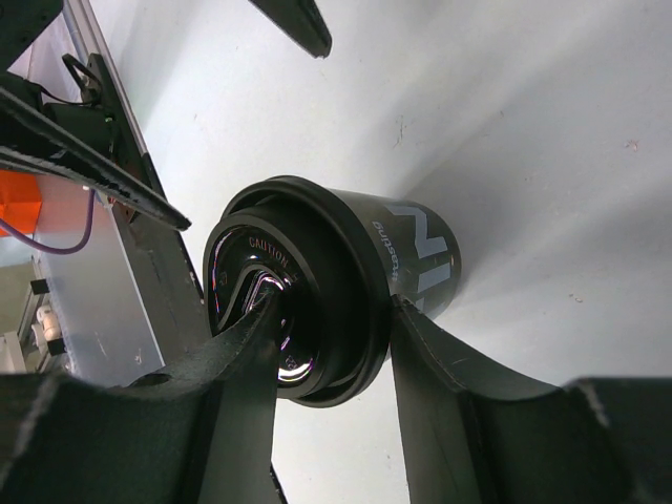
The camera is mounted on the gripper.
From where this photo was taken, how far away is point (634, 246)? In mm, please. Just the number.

165

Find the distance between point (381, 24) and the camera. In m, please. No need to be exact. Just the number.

0.23

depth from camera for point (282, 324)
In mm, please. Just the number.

121

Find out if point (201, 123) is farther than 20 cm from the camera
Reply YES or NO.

YES

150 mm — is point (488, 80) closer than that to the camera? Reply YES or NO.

NO

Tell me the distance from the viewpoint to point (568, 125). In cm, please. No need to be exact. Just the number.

18

